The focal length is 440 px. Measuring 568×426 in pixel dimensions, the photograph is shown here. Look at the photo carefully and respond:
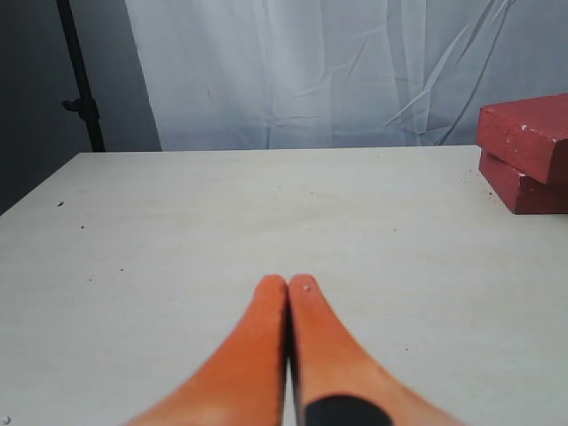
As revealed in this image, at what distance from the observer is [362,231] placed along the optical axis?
48.0cm

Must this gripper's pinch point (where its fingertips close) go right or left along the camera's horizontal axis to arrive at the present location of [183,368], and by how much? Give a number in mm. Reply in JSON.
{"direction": "left", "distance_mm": 76}

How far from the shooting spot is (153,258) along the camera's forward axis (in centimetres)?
45.8

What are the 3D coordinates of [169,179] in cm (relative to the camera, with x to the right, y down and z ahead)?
(-16.1, -1.9, 62.3)

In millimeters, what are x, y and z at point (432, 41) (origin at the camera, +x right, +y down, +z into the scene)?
(221, -223, 647)

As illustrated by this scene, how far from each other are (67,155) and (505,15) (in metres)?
0.764

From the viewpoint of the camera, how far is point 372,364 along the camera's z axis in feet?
0.247

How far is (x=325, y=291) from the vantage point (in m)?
0.397

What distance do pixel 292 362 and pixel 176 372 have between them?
26.0 centimetres

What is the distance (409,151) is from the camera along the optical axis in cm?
66.2

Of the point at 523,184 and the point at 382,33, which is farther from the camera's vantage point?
the point at 382,33

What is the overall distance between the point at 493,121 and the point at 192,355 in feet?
1.371

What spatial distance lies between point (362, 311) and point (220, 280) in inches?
5.39

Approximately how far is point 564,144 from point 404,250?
0.186 m

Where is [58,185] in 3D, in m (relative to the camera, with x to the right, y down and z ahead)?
(-0.320, -0.012, 0.629)

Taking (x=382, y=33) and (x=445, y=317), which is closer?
(x=445, y=317)

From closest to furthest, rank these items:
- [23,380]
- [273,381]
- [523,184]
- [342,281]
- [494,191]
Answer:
[273,381], [23,380], [342,281], [523,184], [494,191]

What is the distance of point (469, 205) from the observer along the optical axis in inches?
20.28

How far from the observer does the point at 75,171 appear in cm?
66.6

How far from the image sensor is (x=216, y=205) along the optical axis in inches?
21.59

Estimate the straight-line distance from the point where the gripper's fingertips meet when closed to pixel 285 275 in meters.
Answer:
0.305

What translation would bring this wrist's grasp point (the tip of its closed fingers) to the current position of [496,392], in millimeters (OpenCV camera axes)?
(144, 103, 180)

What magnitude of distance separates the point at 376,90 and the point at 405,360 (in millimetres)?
462

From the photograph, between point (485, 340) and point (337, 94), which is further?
point (337, 94)

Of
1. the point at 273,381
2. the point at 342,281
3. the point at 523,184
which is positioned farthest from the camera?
the point at 523,184

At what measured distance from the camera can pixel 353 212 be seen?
1.687ft

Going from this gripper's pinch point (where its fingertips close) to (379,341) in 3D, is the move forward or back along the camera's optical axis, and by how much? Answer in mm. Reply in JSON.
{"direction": "forward", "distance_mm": 224}
